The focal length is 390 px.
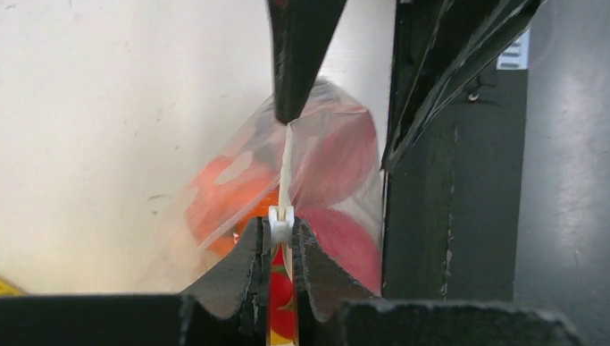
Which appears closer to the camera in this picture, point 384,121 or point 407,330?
point 407,330

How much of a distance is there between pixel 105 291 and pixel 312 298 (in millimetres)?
407

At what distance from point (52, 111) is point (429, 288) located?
0.44 metres

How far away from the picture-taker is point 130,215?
0.41 meters

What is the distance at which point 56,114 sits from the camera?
41.3 cm

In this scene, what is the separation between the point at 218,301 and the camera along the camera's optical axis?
7.2cm

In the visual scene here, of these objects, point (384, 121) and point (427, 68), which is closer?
point (427, 68)

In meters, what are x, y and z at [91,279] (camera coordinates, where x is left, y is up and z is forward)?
(0.231, -0.115, 0.405)

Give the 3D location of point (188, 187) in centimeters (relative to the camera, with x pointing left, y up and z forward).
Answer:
(12.5, -1.6, 40.6)

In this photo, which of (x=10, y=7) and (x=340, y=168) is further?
(x=10, y=7)

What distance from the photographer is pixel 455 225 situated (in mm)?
403

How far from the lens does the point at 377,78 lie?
0.40 meters

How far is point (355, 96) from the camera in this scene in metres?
0.40

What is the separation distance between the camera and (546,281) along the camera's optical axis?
402 mm

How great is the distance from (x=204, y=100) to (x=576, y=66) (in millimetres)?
382

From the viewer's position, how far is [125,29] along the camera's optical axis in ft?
1.36

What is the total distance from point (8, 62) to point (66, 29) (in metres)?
0.07
